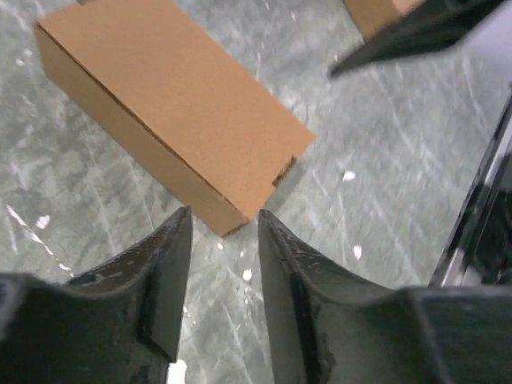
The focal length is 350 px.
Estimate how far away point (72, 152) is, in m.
0.239
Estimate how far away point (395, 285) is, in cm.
29.7
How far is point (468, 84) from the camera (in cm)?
47.4
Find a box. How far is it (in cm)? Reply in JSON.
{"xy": [190, 114], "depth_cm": 22.4}
